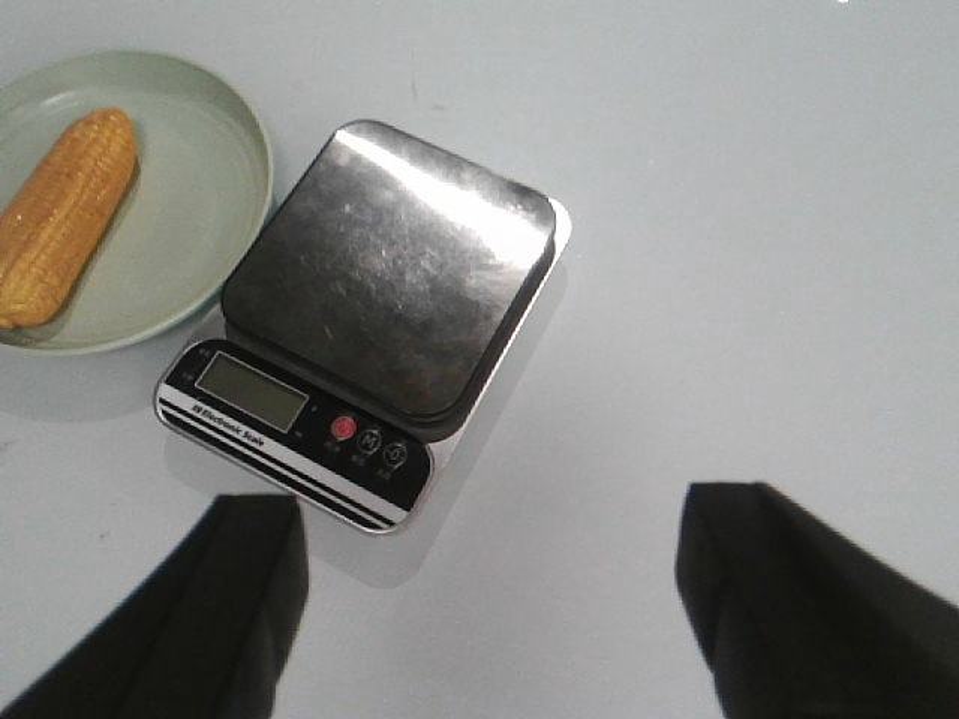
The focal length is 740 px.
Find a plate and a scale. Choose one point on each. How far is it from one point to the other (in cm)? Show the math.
Plate: pixel (195, 208), depth ≈ 42.8 cm
Scale: pixel (340, 366), depth ≈ 35.8 cm
Offset across the image ≈ 13.1 cm
Depth offset = 42.8 - 35.8 = 7.0 cm
Total distance = √(offset across the image² + depth offset²) = √(13.1² + 7.0²) = 14.9 cm
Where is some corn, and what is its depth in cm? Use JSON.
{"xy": [54, 220], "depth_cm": 38.3}
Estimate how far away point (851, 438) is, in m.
0.386
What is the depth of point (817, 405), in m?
0.393
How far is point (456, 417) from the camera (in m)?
0.357
